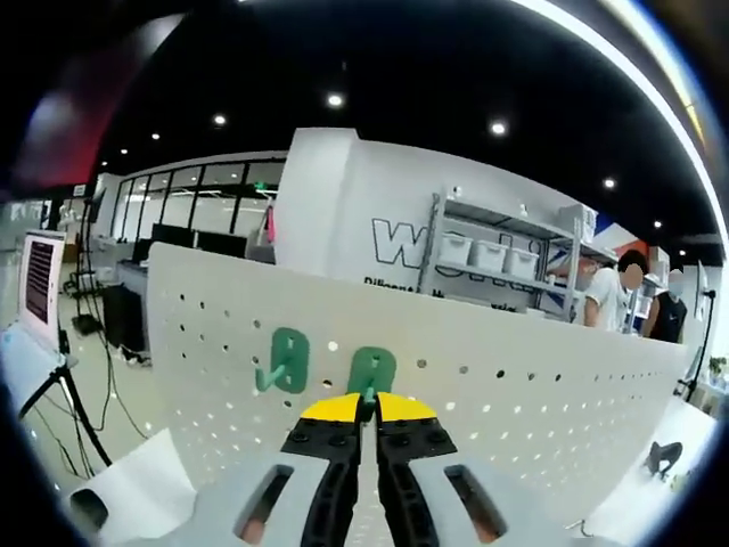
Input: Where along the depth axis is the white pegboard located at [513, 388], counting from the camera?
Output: Its depth is about 0.123m.
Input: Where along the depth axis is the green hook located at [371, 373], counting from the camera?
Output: Its depth is about 0.132m.
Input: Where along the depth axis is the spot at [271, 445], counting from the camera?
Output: Its depth is about 0.148m.
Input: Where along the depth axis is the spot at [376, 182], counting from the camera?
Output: Its depth is about 2.505m.
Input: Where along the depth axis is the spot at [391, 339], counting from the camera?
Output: Its depth is about 0.130m.
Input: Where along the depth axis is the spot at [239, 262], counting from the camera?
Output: Its depth is about 0.138m.
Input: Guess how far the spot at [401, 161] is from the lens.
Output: Approximately 2.471m.
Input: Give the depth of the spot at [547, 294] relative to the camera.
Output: Roughly 2.304m.
